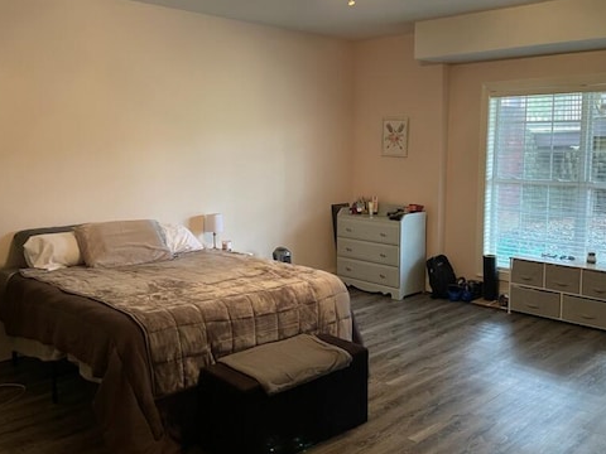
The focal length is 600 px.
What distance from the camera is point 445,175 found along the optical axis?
5.98m

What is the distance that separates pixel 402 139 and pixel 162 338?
3958 mm

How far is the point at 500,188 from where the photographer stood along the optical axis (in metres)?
5.66

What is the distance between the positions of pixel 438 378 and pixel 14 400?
2568mm

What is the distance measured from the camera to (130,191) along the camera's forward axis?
4787 mm

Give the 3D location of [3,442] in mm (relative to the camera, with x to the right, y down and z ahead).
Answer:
(-1503, 1077, 3108)

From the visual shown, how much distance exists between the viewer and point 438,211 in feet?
19.6

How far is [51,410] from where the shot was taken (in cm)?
346

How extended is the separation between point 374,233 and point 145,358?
3.46 meters

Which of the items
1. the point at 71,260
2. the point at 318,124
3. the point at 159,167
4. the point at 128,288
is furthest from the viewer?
the point at 318,124

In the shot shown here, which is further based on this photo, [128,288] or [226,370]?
[128,288]

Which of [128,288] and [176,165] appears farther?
[176,165]

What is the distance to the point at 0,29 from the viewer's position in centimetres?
403

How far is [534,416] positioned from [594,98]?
9.49 feet

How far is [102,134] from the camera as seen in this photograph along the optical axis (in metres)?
4.58

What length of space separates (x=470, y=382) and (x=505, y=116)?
2767 mm

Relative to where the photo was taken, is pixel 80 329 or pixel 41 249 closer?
pixel 80 329

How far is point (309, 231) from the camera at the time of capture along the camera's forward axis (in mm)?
6265

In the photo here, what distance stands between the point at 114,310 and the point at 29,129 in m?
1.90

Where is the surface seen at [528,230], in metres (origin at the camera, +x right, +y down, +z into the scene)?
(2.08, 0.03, 5.51)

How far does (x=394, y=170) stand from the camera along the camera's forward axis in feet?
20.6

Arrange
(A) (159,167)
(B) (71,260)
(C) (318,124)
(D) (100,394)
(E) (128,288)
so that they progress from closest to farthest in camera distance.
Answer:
(D) (100,394)
(E) (128,288)
(B) (71,260)
(A) (159,167)
(C) (318,124)

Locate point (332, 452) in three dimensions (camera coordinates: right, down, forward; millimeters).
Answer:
(146, 1096, 2982)
